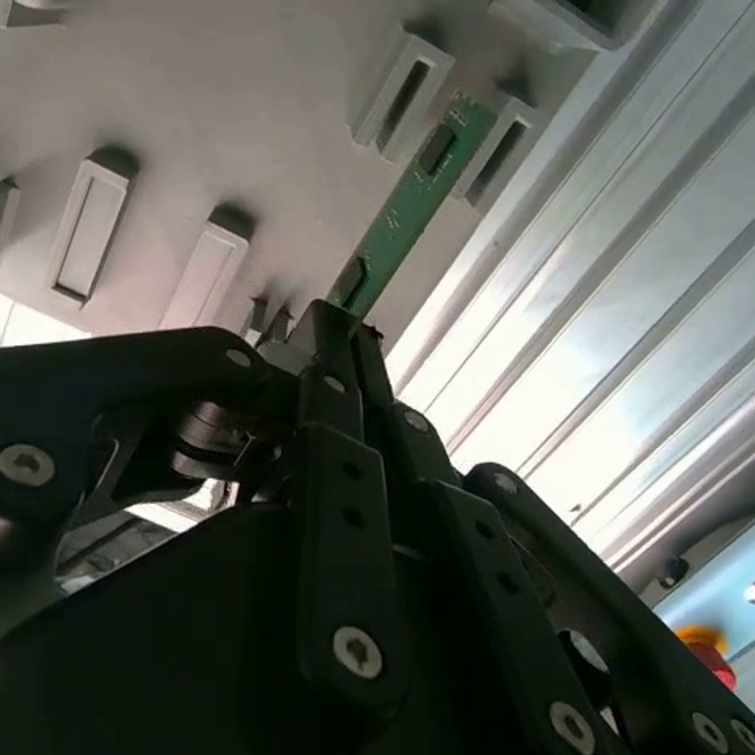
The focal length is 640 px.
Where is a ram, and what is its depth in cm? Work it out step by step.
Pixel: (402, 213)
Opposite edges: (342, 308), (480, 104)
Size in the image = √((480 - 342)² + (308 - 104)²) = 246 px
Physical size ≈ 6.0 cm
Depth = focal length × physical size / size in the image = 640 × 6.0 / 246 = 15.6 cm
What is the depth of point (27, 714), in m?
0.053
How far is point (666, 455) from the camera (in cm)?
29.5
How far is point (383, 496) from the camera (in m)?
0.093
